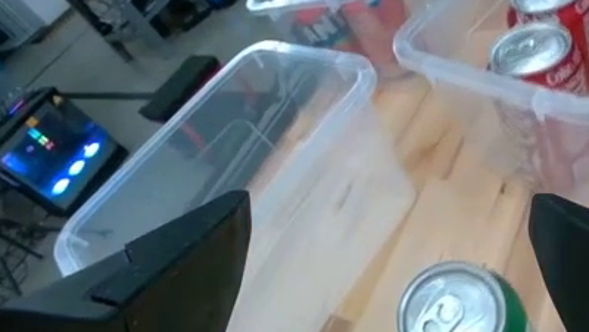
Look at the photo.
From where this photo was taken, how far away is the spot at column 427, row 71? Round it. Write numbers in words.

thirty-one centimetres

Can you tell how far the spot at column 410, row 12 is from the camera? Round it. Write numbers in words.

fifty-one centimetres

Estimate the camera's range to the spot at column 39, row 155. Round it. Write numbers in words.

two hundred sixty-four centimetres

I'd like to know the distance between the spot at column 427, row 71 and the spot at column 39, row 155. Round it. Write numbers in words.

two hundred seventy-two centimetres

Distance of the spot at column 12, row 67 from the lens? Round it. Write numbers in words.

five hundred fifty-three centimetres

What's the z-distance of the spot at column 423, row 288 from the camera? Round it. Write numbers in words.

twenty-four centimetres

